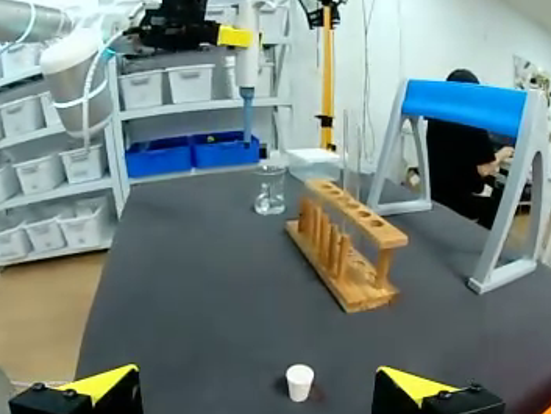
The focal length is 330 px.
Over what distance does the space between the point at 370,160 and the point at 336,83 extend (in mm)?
800

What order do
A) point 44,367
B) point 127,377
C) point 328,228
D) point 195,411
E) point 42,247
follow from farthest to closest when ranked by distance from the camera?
1. point 42,247
2. point 44,367
3. point 328,228
4. point 195,411
5. point 127,377

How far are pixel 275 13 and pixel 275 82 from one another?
567 millimetres

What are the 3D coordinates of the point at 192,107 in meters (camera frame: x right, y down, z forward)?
(-0.498, -0.628, 1.930)

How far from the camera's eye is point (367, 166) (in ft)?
9.862

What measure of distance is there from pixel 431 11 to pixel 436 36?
11.15 inches

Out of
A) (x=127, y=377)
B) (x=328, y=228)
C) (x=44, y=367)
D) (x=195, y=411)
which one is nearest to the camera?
(x=127, y=377)

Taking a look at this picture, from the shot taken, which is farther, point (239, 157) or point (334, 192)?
point (239, 157)

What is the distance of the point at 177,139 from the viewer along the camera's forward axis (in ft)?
7.850

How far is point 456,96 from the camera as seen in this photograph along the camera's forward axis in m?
0.441

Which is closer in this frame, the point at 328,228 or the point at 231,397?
the point at 231,397

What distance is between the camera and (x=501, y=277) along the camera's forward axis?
37.8 centimetres

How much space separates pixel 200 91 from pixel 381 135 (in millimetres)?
1791

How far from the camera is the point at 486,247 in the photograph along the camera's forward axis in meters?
0.366

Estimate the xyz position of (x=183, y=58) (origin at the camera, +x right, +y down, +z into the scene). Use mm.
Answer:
(-645, -1100, 2168)

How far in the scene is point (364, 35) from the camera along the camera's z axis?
263.0cm

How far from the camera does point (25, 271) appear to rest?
6.082ft

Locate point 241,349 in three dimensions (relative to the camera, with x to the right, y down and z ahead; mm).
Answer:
(-33, 136, 295)

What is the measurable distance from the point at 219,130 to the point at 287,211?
207.3cm

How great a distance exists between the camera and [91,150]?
1.855 metres

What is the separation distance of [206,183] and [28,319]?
1.444 metres

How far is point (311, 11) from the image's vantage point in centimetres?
211.4
